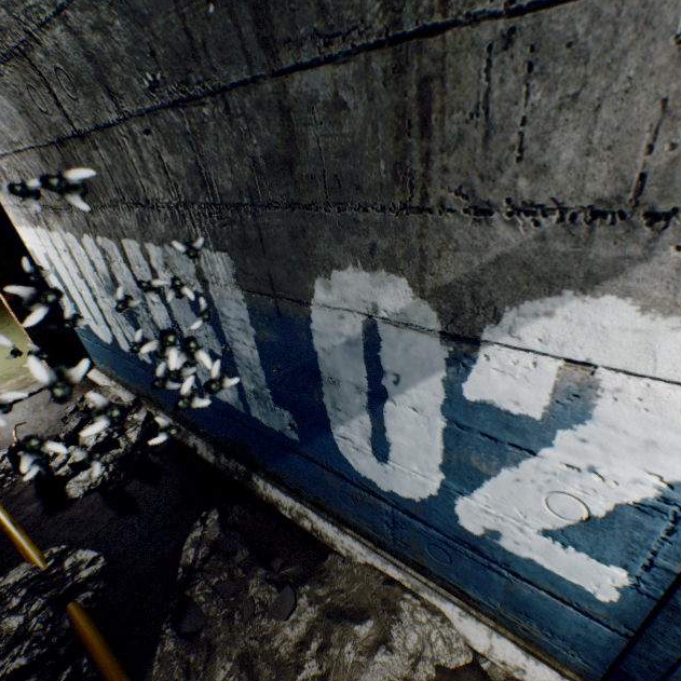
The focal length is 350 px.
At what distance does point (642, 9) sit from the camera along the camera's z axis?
51 cm

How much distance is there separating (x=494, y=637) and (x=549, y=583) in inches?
22.7

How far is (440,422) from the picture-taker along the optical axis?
116 centimetres

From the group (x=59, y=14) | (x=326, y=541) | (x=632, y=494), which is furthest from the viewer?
(x=326, y=541)

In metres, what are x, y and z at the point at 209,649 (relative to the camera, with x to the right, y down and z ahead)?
(-0.63, 1.50, 1.67)

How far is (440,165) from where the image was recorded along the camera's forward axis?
78 cm

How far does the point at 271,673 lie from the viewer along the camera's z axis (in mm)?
1578

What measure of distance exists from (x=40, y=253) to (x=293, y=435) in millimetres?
3054

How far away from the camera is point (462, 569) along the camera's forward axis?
4.92 feet

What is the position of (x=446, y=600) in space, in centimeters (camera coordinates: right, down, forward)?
(51, 126, 167)

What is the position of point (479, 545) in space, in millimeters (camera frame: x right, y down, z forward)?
(546, 804, 1350)

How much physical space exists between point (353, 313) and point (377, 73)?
2.10ft

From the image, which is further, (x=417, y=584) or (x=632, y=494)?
(x=417, y=584)

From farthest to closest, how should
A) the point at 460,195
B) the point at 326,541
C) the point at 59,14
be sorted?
the point at 326,541 → the point at 59,14 → the point at 460,195

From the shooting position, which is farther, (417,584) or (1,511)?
(1,511)

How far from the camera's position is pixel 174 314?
2034mm

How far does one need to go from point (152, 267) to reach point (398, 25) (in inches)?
66.5

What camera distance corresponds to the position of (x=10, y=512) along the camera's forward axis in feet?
8.47

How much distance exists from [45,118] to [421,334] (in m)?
2.16

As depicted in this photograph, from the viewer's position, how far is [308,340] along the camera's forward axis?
138 centimetres

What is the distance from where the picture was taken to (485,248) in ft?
2.66

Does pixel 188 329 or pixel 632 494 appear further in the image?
pixel 188 329

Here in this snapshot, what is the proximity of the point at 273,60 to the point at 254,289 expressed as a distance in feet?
2.53
